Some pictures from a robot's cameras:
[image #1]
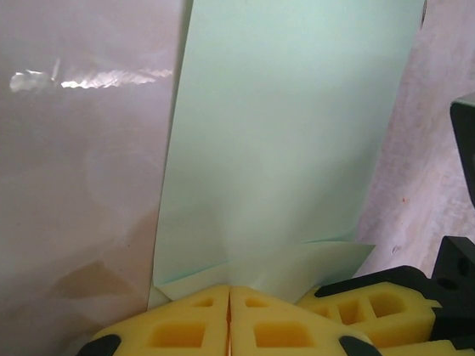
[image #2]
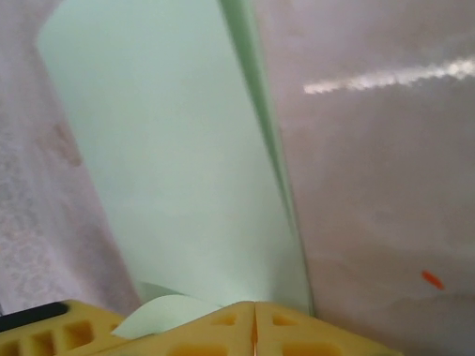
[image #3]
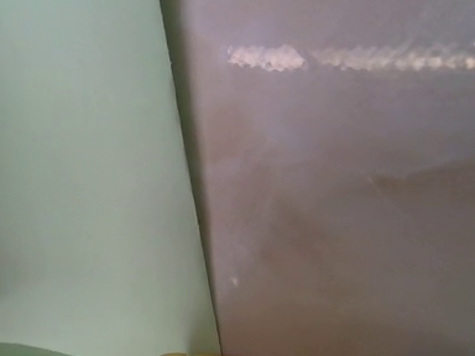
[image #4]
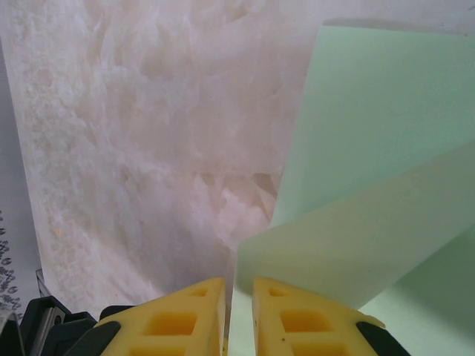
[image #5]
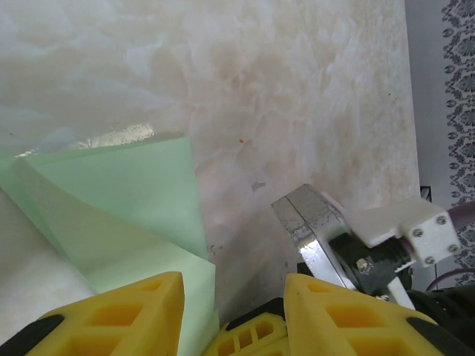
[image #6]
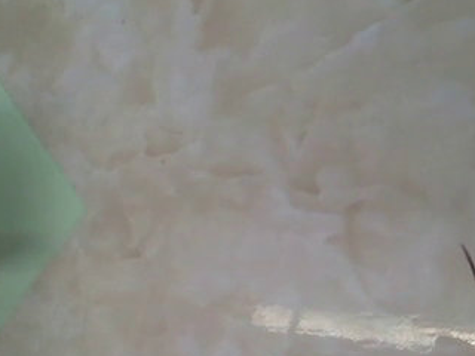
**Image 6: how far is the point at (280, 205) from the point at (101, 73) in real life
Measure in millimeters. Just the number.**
117

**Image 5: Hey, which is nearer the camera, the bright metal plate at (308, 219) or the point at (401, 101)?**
bright metal plate at (308, 219)

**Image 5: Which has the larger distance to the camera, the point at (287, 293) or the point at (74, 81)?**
point at (74, 81)

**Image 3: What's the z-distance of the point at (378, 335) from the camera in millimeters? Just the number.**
69

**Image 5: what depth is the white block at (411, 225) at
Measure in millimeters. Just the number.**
102

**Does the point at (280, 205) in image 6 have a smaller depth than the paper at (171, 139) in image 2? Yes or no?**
no

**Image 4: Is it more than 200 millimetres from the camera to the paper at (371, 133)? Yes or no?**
no

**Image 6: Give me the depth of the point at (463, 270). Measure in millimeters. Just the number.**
174

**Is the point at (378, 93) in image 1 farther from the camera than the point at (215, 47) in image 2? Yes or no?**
yes

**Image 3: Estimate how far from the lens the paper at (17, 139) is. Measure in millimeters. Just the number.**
103

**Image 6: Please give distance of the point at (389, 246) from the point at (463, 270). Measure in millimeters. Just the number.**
26

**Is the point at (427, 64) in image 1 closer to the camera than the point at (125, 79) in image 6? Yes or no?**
yes

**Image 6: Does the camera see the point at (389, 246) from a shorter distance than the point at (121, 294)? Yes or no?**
yes

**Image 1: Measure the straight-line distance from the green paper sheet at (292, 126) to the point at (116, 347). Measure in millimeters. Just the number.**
68

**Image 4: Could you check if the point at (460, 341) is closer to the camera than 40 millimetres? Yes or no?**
no

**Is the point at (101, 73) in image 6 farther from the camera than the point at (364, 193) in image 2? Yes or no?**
yes

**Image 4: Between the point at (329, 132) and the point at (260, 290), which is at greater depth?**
point at (329, 132)

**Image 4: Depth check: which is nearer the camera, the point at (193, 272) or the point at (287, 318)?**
point at (287, 318)

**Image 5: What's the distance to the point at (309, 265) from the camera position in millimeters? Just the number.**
113

